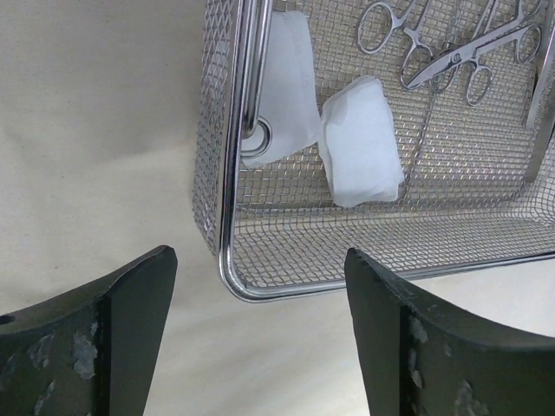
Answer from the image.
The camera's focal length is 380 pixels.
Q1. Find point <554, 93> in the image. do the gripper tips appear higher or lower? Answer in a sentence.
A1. In the image, the gripper tips appear lower than point <554, 93>.

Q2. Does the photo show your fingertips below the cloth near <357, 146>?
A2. Yes.

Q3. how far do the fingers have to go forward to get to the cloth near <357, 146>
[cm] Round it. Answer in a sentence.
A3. Projected onto the approach axis, the distance from the fingertips to the cloth near <357, 146> comes to 9 centimetres.

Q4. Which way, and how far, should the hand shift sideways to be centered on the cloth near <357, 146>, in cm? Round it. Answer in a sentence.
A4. The left/right displacement of the cloth near <357, 146> relative to the tool tip is 6 centimetres right.

